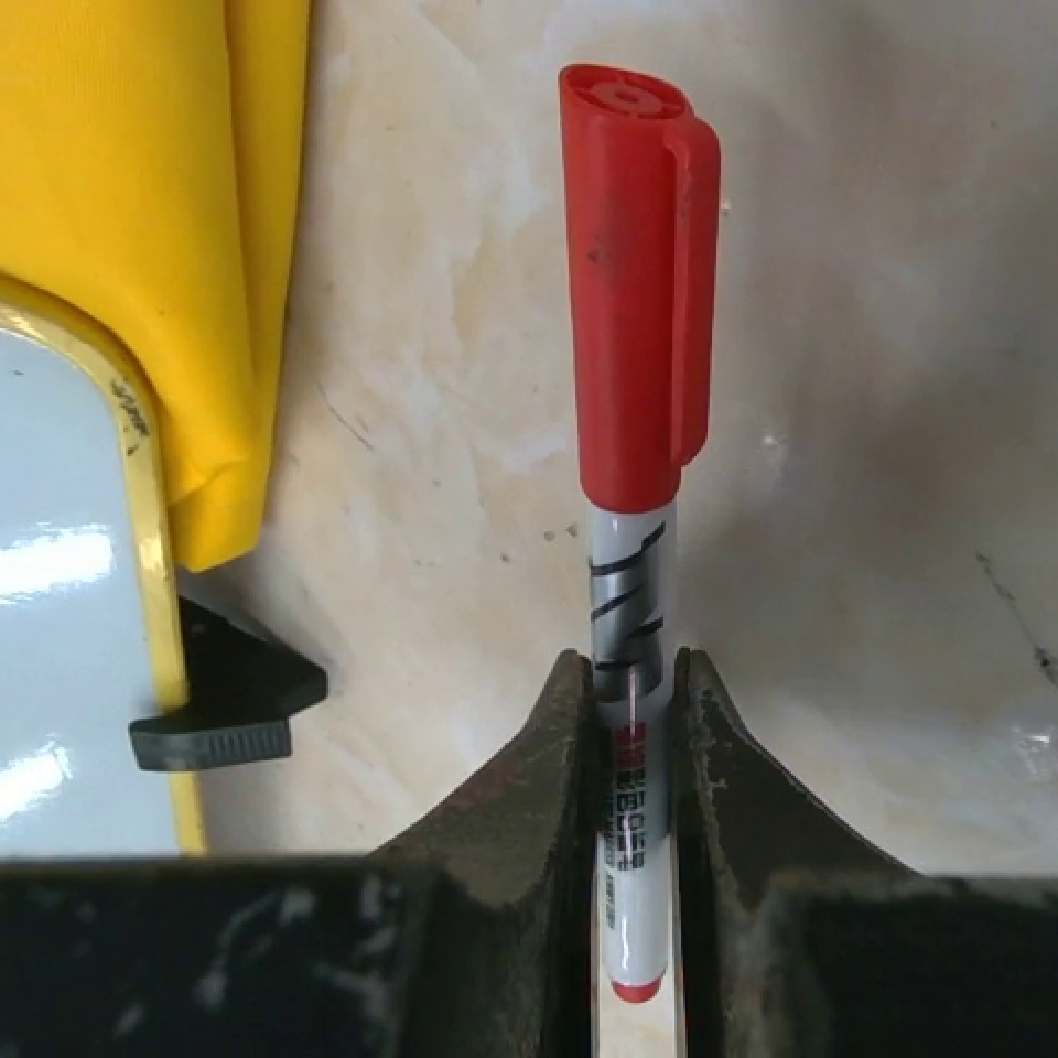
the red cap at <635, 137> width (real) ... 14 millimetres
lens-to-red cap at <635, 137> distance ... 82 millimetres
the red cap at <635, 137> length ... 43 millimetres
